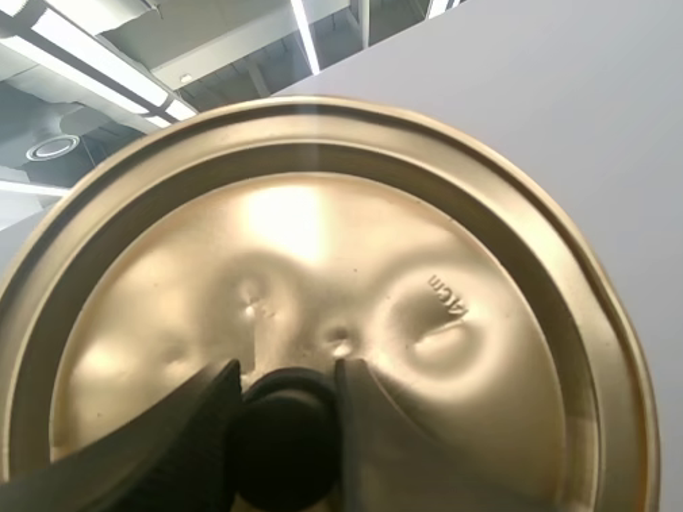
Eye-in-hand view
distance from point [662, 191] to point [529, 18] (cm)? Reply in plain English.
Somewhere around 9.1 cm.
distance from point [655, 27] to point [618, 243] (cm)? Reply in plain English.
Somewhere around 9.6 cm.
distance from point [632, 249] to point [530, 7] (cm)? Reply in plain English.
Somewhere around 11.1 cm.
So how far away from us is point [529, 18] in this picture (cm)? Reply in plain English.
Around 22.3 cm.
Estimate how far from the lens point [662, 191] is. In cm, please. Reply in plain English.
About 20.6 cm.
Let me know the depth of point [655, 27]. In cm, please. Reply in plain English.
The camera is 21.7 cm from point [655, 27].
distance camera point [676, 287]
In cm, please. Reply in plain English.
19.8 cm.
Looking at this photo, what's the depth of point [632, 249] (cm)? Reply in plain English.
20.3 cm from the camera.
